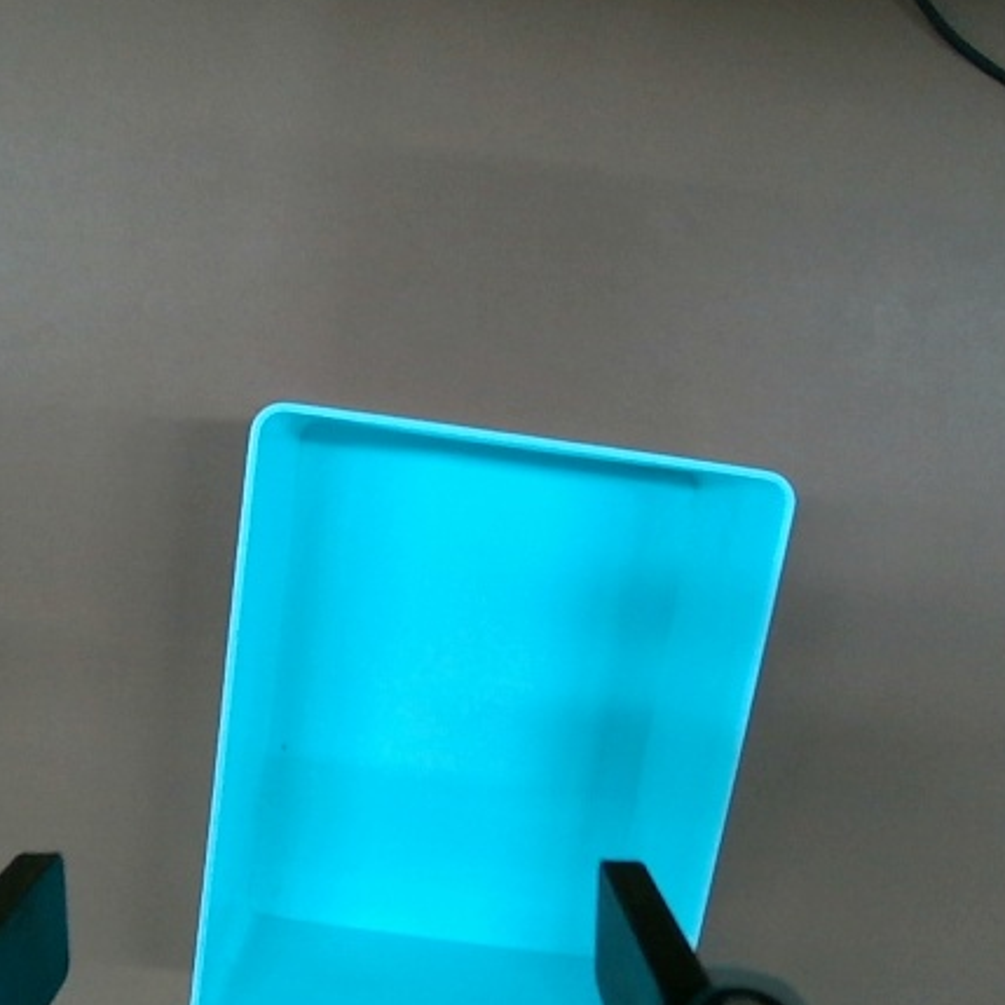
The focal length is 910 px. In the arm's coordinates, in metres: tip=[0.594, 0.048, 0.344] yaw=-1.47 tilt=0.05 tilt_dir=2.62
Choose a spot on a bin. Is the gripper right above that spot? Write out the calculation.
Bin: at (277, 687)
Where the gripper would land: (390, 565)
Error right in the image ≈ -0.063 m
Error up in the image ≈ -0.067 m
Image right, in the arm's axes = (cos(yaw), sin(yaw)) = (cos(-1.47), sin(-1.47)) = (0.101, -0.995)
Image up, in the arm's axes = (-sin(yaw), cos(yaw)) = (0.995, 0.101)
Move = error right × image right + error up × image up = -0.063 × (0.101, -0.995) + (-0.067) × (0.995, 0.101) = (-0.073, 0.056) m
Goal = tip + move = (0.594, 0.048) + (-0.073, 0.056) = (0.521, 0.104) m
Length of the move = √((-0.073)² + 0.056²) = 0.092 m
Lined up (within 0.02 m)? 0.092 ≥ 0.02, so no
